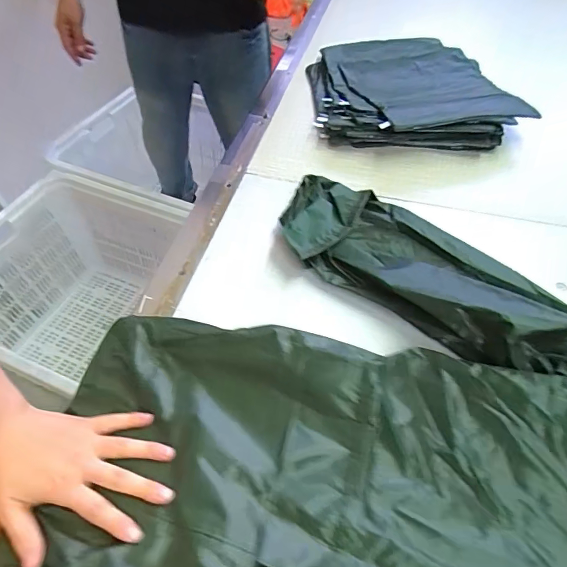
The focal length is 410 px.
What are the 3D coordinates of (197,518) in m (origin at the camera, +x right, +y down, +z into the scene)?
(-0.071, 0.194, 0.342)

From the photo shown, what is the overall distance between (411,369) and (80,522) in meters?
0.332

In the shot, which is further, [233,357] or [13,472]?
[233,357]

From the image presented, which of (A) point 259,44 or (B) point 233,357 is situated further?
(A) point 259,44

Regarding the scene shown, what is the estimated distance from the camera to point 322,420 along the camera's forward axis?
1.317 ft

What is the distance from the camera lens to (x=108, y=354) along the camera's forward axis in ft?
1.444

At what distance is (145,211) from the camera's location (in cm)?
123.3

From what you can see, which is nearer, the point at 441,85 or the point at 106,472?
the point at 106,472

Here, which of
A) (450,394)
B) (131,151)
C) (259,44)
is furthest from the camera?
(131,151)

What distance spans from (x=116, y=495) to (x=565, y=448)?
394mm

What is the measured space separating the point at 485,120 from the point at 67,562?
30.87 inches

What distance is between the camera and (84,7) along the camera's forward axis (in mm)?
994

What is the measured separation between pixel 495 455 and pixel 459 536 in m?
0.077

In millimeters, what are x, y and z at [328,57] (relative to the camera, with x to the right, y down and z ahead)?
(94, -469, 859)

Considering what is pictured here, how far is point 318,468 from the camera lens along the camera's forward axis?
1.221 feet

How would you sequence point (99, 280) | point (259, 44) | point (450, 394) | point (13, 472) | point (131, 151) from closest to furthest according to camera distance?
point (13, 472) < point (450, 394) < point (259, 44) < point (99, 280) < point (131, 151)

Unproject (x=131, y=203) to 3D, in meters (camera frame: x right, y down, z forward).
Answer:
(-0.455, -0.240, 1.244)

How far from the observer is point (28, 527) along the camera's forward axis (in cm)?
33.8

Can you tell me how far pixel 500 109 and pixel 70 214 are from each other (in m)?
1.259

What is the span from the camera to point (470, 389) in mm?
398

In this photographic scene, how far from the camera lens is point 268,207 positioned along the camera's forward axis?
60.1 cm

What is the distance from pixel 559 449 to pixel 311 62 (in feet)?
2.712

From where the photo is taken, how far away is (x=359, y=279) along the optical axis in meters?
0.500
